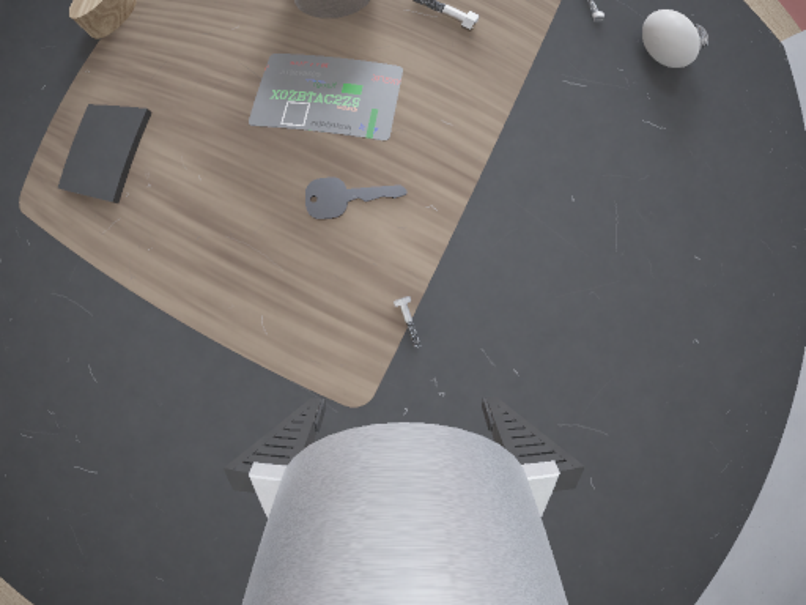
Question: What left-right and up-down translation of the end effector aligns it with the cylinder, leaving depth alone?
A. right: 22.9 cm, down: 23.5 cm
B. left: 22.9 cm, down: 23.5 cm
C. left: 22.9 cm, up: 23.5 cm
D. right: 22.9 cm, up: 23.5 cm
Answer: C

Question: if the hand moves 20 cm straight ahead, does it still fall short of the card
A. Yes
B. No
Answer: B

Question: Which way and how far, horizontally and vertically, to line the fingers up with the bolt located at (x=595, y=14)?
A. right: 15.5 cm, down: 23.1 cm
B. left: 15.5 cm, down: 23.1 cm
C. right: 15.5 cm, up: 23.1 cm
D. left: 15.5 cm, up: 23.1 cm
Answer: C

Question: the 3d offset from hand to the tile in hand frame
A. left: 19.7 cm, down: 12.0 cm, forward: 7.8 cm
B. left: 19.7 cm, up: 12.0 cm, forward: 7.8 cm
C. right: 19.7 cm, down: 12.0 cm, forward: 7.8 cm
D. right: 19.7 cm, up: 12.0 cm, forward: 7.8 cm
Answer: B

